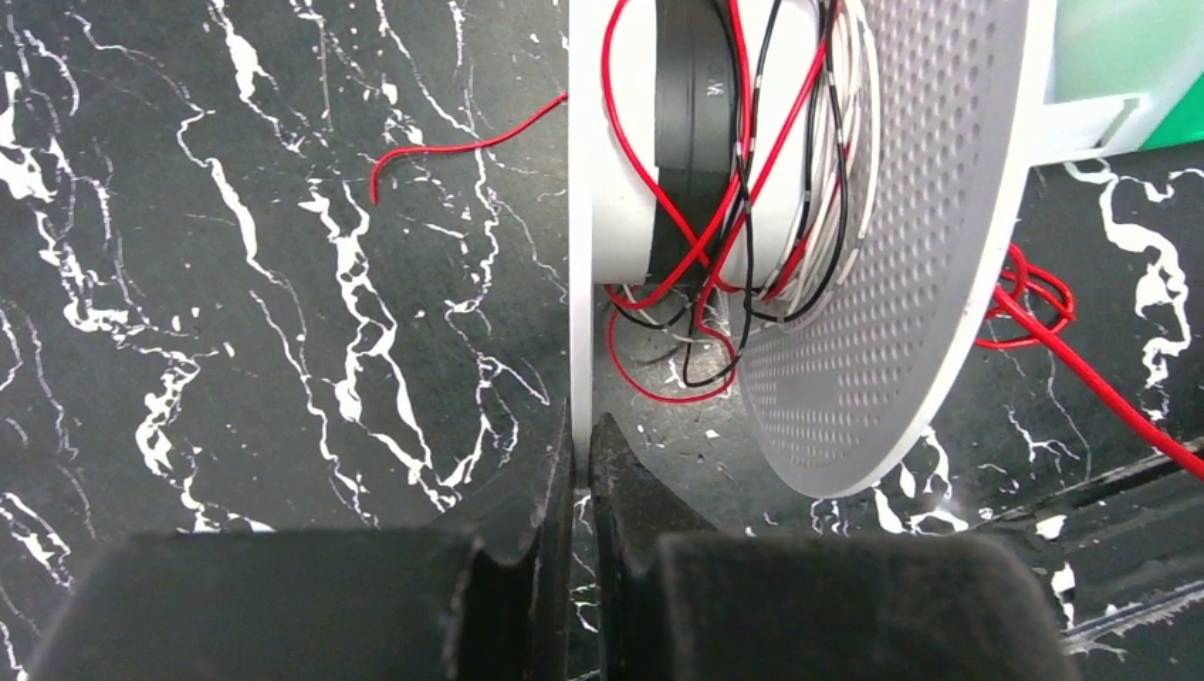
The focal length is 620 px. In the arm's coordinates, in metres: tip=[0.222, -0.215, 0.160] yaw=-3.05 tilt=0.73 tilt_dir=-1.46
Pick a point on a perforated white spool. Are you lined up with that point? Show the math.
Perforated white spool: at (846, 379)
Where the gripper would land, going straight down: (590, 339)
Error right in the image ≈ 0.062 m
Error up in the image ≈ 0.011 m (as if seen from straight overhead; perspective puts the point's pixel below the landing spot)
Image right, in the arm's axes = (cos(yaw), sin(yaw)) = (cos(-3.05), sin(-3.05)) = (-0.996, -0.091)
Image up, in the arm's axes = (-sin(yaw), cos(yaw)) = (0.091, -0.996)
Move = error right · image right + error up · image up = 0.062 · (-0.996, -0.091) + 0.011 · (0.091, -0.996) = (-0.061, -0.017) m
New position = tip + move = (0.222, -0.215) + (-0.061, -0.017) = (0.161, -0.232) m
Distance to move = √((-0.061)² + (-0.017)²) = 0.063 m
Lined up (within 0.02 m)? 0.063 ≥ 0.02, so no
